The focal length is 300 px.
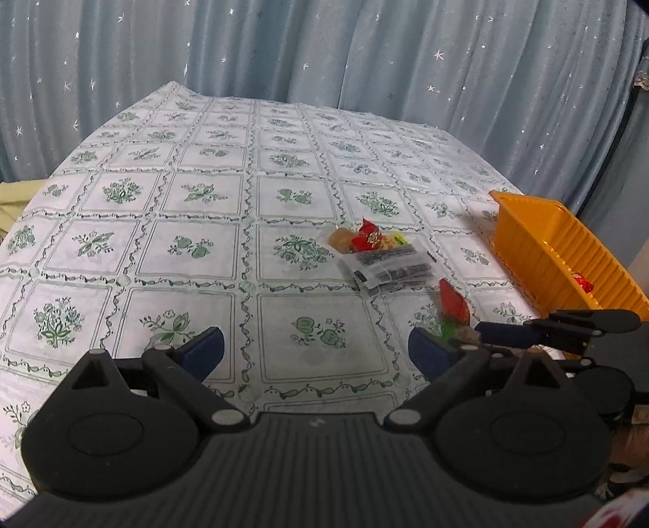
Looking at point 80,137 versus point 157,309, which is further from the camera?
point 80,137

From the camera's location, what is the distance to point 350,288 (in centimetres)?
25.3

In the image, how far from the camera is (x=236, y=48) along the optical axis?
0.603 metres

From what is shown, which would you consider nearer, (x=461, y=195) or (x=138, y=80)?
(x=461, y=195)

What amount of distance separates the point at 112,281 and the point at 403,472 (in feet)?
0.796

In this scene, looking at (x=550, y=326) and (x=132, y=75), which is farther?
(x=132, y=75)

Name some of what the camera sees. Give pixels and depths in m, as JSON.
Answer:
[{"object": "red packet", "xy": [453, 304], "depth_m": 0.238}]

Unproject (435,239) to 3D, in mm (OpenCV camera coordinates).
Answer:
(138, -21, 334)

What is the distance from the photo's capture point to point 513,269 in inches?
12.48

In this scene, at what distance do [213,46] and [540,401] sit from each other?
0.821m

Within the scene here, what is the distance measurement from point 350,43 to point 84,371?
798 mm

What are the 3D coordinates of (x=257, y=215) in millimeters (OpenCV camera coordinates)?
(-60, -43, 303)

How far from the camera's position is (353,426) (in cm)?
5.8

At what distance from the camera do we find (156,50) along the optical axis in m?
0.540

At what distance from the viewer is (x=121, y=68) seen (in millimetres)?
540

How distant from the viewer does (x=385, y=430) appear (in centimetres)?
5.7

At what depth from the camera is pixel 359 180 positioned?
39.4 centimetres

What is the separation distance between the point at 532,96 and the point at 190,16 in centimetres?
102.8
